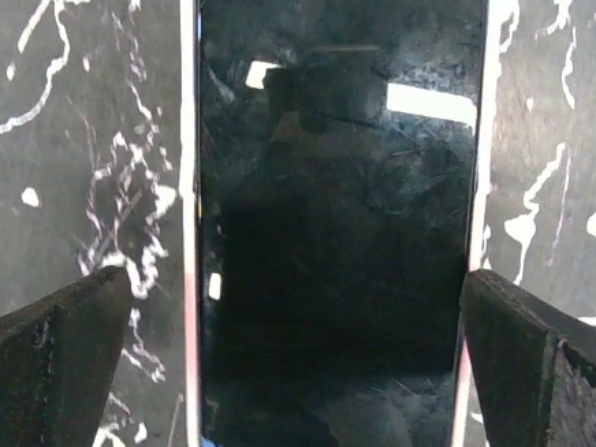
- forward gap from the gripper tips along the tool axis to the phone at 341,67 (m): 0.039
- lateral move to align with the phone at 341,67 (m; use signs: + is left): -0.013
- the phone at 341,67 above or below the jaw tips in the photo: above
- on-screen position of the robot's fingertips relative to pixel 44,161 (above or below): below
